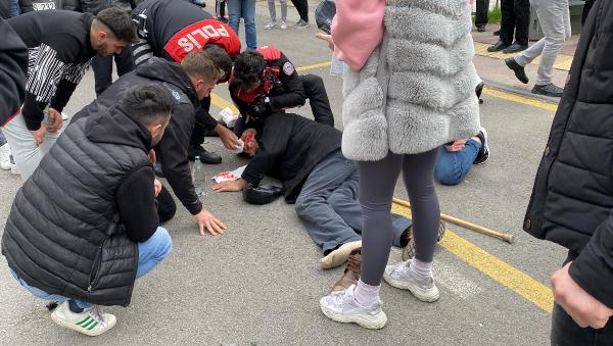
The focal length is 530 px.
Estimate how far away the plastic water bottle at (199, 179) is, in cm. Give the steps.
Edges: (196, 156), (201, 196)
Actual span ≈ 29.3 cm
Span in the image = √((201 - 196)² + (196 - 156)²) = 40 px
Depth = focal length × actual span / span in the image = 530 × 29.3 / 40 = 388.2 cm
